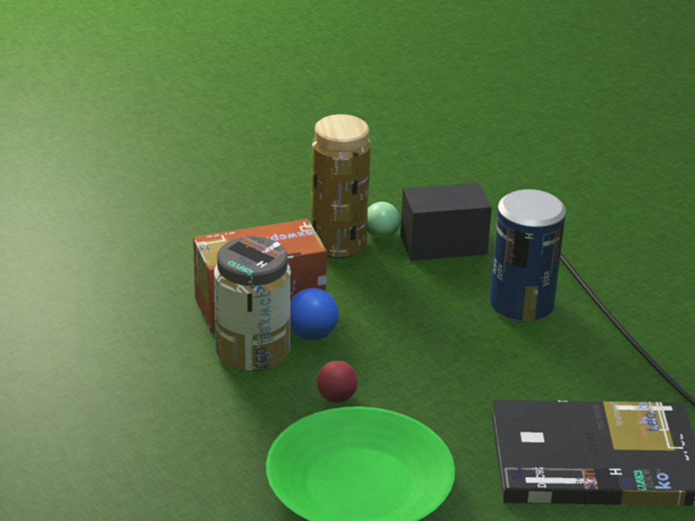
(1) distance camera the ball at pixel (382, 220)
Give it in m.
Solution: Approximately 1.72m.
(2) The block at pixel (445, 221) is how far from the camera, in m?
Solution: I'd say 1.69m.
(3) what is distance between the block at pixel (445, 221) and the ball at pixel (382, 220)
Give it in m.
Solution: Close to 0.07m.
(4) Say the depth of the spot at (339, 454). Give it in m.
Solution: I'd estimate 1.44m.
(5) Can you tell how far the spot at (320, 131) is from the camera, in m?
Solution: Roughly 1.64m from the viewpoint.
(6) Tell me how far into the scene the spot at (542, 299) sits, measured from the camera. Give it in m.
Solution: That's 1.61m.
